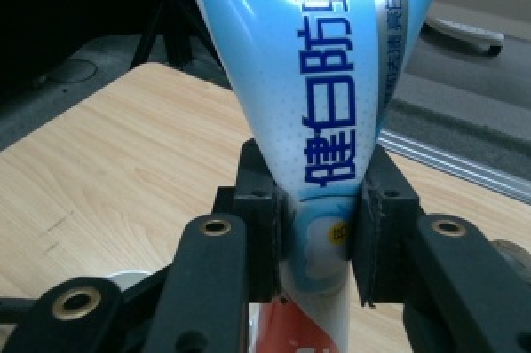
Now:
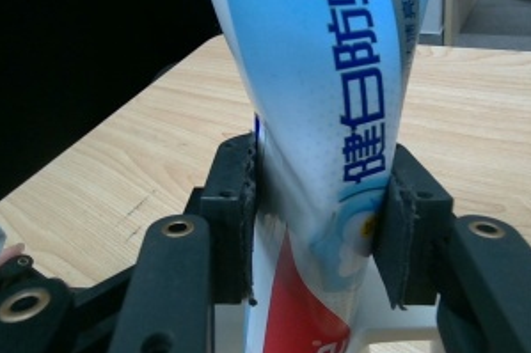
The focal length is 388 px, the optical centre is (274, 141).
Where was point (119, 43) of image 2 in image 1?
[48, 9]
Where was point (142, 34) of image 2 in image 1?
[75, 3]
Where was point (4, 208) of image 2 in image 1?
out of view
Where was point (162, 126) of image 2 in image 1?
[85, 151]
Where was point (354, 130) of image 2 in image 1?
moved
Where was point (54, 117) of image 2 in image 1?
out of view
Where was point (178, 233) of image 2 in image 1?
on the gripper
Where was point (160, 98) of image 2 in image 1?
[86, 120]
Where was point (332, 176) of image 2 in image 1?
moved
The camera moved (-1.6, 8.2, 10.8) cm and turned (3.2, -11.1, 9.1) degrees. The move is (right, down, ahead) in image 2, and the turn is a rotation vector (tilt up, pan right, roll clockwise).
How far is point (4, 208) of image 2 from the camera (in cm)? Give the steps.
In image 1: out of view, so can't triangulate
Estimated depth ≈ 35.4 cm
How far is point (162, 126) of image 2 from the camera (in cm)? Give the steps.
In image 1: (85, 151)
Lens distortion: small
Without the rotation = (85, 151) rotated by (-3.2, 11.1, -9.1) degrees = (175, 193)
Parallax in y = 193 - 126 = 67 px
Pixels from centre = 193 - 141 = 52 px
Depth = (focal length × move down - pixels from centre × move ahead) / parallax = (388 × 8.2 - 52 × 10.8) / 67 = (3181.6 - 561.6) / 67 = 2620 / 67 = 39.1 cm
